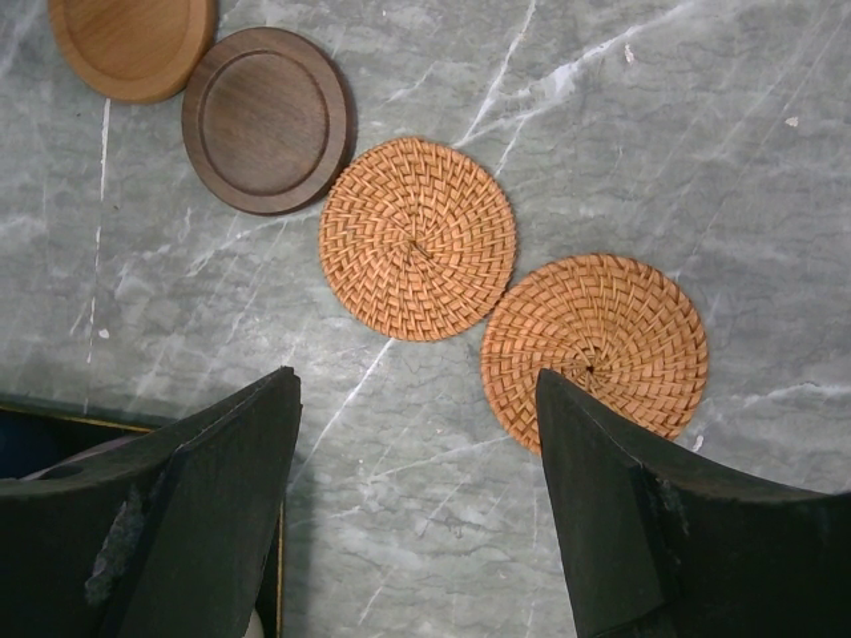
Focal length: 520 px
From the image, the width of the wooden coaster at pixel (x=267, y=103) is estimated at 8.9 cm.
The wooden coaster at pixel (x=267, y=103) and the brown coaster at pixel (x=601, y=319) sit about 19.4 cm from each other.
